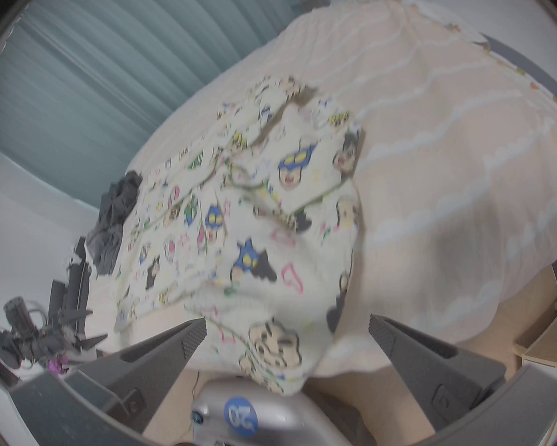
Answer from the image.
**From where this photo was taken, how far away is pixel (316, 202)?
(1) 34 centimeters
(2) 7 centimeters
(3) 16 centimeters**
(3) 16 centimeters

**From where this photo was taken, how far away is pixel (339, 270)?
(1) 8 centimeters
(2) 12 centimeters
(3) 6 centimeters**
(2) 12 centimeters

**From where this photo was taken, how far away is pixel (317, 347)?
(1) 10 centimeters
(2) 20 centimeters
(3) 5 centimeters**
(1) 10 centimeters

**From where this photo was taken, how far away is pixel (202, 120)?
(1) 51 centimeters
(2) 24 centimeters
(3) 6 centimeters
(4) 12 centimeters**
(1) 51 centimeters

